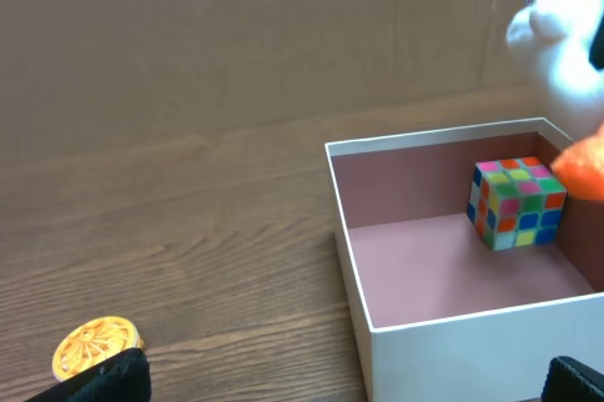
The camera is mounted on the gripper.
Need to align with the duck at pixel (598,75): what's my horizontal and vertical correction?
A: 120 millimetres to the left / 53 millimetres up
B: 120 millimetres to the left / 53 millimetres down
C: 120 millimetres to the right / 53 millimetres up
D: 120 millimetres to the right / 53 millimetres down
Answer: C
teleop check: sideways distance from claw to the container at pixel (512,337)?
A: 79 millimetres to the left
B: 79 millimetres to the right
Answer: B
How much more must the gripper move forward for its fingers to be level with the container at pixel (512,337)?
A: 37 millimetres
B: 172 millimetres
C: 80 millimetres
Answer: C
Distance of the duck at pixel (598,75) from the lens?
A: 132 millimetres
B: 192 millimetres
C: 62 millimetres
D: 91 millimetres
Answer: B
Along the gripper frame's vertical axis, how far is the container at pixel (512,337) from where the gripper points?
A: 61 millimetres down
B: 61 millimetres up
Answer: A
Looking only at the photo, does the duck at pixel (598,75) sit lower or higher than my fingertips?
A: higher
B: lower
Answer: A
